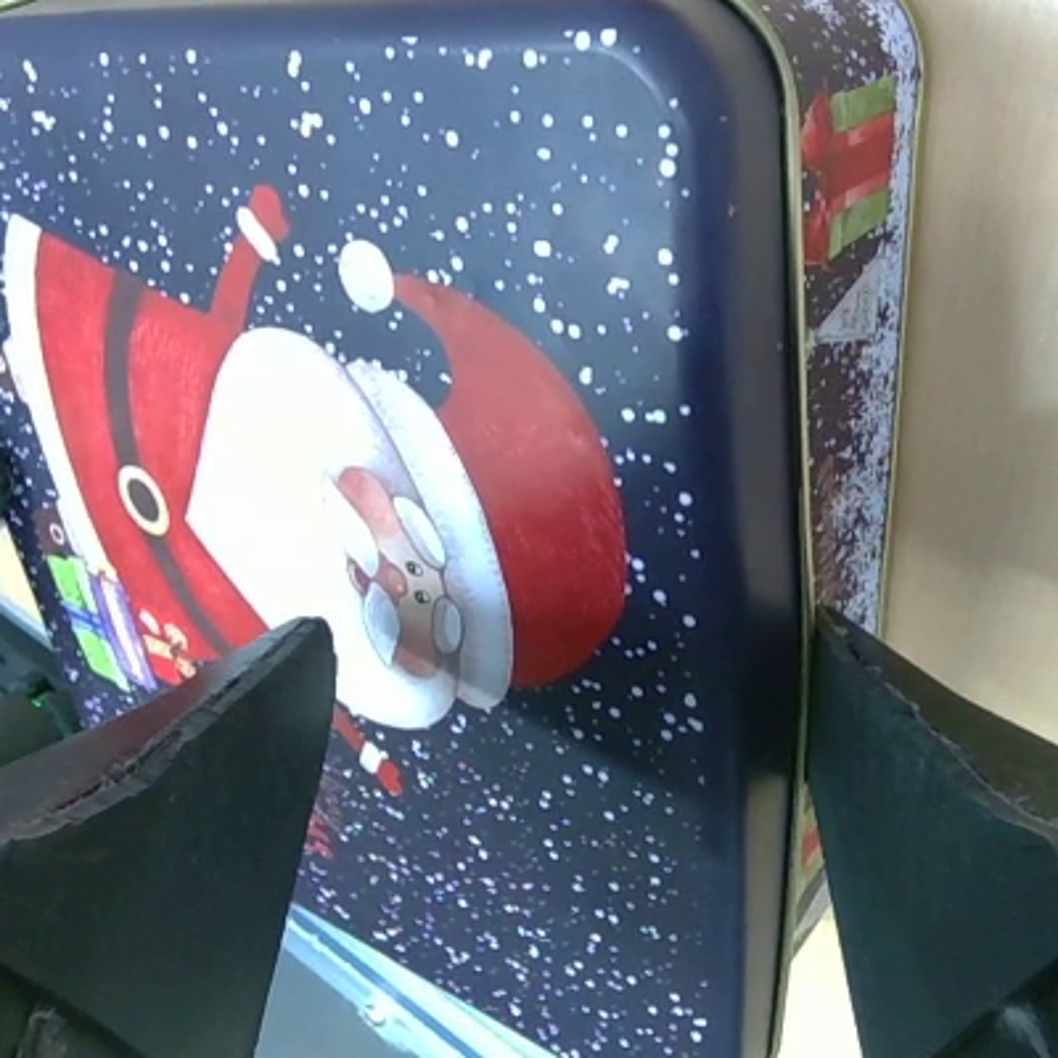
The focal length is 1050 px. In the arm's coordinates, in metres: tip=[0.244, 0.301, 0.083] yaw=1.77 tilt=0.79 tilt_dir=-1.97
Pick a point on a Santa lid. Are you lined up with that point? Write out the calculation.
Santa lid: pixel (506, 464)
Spot straight below the gripper: (560, 639)
Error right in the image ≈ 0.002 m
Error up in the image ≈ 0.031 m
Image right, in the arm's axes = (cos(yaw), sin(yaw)) = (cos(1.77), sin(1.77)) = (-0.198, 0.980)
Image up, in the arm's axes = (-sin(yaw), cos(yaw)) = (-0.980, -0.198)
Move = error right × image right + error up × image up = 0.002 × (-0.198, 0.980) + 0.031 × (-0.980, -0.198) = (-0.031, -0.004) m
New position = tip + move = (0.244, 0.301) + (-0.031, -0.004) = (0.213, 0.297) m
Length of the move = √((-0.031)² + (-0.004)²) = 0.031 m
Lined up (within 0.02 m)? 0.031 ≥ 0.02, so no
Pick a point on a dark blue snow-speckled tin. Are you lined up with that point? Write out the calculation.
Dark blue snow-speckled tin: pixel (437, 310)
Spot straight below the gripper: (560, 639)
Error right in the image ≈ -0.006 m
Error up in the image ≈ 0.049 m
Image right, in the arm's axes = (cos(yaw), sin(yaw)) = (cos(1.77), sin(1.77)) = (-0.198, 0.980)
Image up, in the arm's axes = (-sin(yaw), cos(yaw)) = (-0.980, -0.198)
Move = error right × image right + error up × image up = -0.006 × (-0.198, 0.980) + 0.049 × (-0.980, -0.198) = (-0.047, -0.016) m
New position = tip + move = (0.244, 0.301) + (-0.047, -0.016) = (0.197, 0.285) m
Length of the move = √((-0.047)² + (-0.016)²) = 0.050 m
Lined up (within 0.02 m)? 0.050 ≥ 0.02, so no
